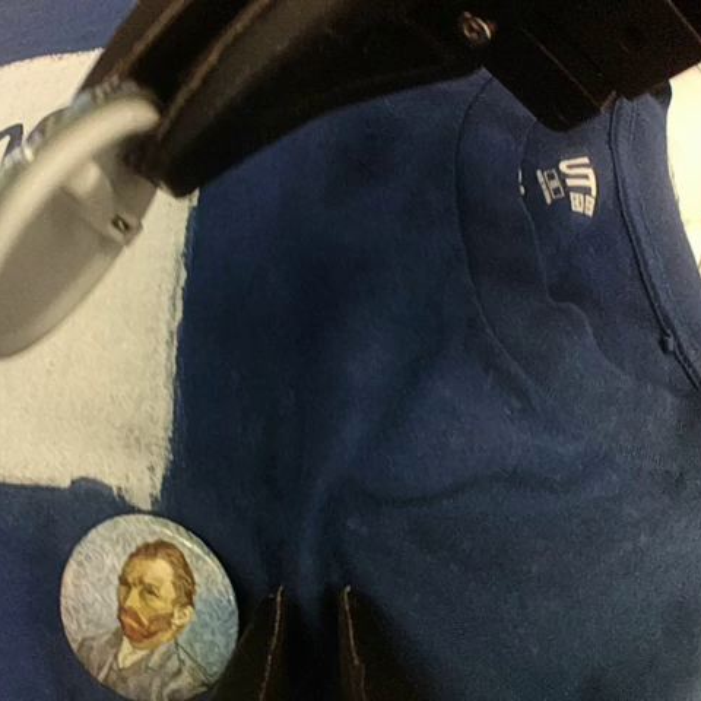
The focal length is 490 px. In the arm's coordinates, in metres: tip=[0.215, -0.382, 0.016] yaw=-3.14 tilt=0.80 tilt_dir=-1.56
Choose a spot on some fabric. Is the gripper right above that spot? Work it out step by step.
Fabric: at (470, 405)
Spot straight below the gripper: (314, 615)
Error right in the picture: about 0.037 m
Error up in the picture: about 0.046 m
Picture right, in the arm's axes = (cos(yaw), sin(yaw)) = (cos(-3.14), sin(-3.14)) = (-1.000, -0.002)
Picture up, in the arm's axes = (-sin(yaw), cos(yaw)) = (0.002, -1.000)
Move = error right * picture right + error up * picture up = 0.037 * (-1.000, -0.002) + 0.046 * (0.002, -1.000) = (-0.037, -0.046) m
Goal = tip + move = (0.215, -0.382) + (-0.037, -0.046) = (0.178, -0.428) m
Length of the move = sqrt((-0.037)^2 + (-0.046)^2) = 0.059 m
Lined up (within 0.02 m)? 0.059 >= 0.02, so no
